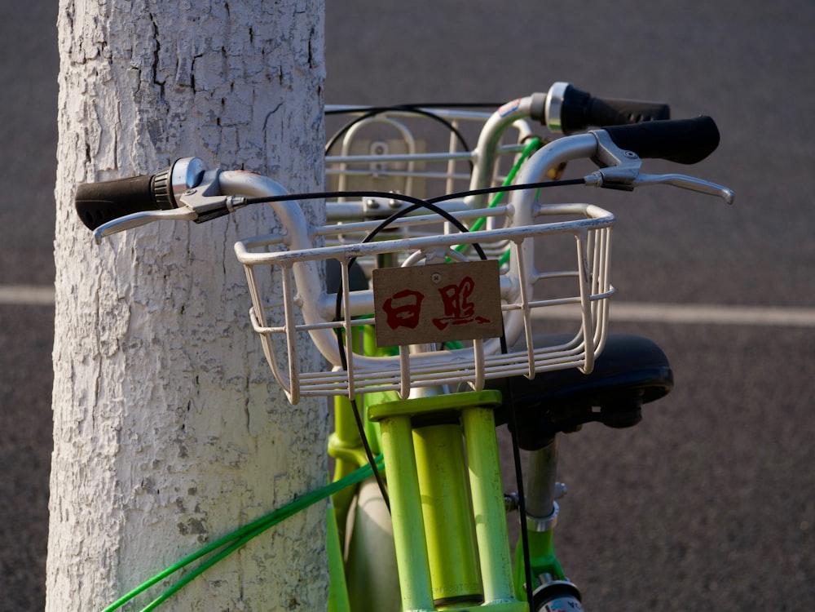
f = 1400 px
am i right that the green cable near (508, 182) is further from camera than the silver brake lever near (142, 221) Yes
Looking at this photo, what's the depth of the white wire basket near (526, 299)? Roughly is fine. Approximately 1.2 metres
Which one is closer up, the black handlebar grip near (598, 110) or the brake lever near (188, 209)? The brake lever
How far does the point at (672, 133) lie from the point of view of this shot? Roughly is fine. Approximately 1.4 metres
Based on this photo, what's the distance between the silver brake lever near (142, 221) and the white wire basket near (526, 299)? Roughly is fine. Approximately 0.3 metres
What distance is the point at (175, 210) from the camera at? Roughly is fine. Approximately 1.2 metres
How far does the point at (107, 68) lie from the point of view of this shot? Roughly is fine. Approximately 1.4 metres
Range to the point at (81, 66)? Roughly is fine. Approximately 1.4 metres
